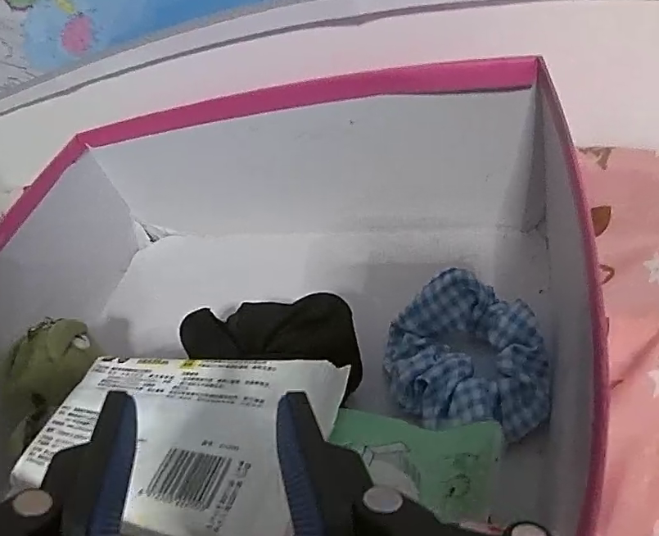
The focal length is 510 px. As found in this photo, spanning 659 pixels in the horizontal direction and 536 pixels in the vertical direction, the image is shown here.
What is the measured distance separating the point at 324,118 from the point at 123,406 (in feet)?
0.630

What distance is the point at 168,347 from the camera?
29.0cm

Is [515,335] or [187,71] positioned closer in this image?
[515,335]

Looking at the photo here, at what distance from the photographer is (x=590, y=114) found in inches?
9.54

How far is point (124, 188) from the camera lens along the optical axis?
1.099 feet

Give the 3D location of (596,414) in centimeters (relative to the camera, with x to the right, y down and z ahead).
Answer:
(6.2, 3.1, 10.0)

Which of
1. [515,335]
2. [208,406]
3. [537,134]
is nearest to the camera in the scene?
[208,406]

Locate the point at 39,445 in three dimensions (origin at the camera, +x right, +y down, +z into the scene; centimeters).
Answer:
(-11.5, 7.4, 17.2)

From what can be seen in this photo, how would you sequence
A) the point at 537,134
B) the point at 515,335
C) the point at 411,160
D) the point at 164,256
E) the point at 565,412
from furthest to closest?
the point at 164,256 → the point at 411,160 → the point at 537,134 → the point at 515,335 → the point at 565,412

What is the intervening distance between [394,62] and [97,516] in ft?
0.848

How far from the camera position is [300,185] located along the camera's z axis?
0.969 feet

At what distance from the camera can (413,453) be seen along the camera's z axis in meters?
0.156

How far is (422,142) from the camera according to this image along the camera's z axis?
251mm

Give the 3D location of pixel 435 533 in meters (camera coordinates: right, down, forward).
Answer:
(0.019, 0.042, 0.073)

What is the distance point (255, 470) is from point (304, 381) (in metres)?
0.040

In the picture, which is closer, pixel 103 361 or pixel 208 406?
pixel 208 406

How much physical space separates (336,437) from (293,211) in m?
0.179

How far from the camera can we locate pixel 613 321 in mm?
224

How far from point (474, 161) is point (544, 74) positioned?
70 mm

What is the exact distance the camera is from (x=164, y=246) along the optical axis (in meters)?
0.358

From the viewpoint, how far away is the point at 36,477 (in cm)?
16.0

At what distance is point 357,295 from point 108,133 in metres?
0.188
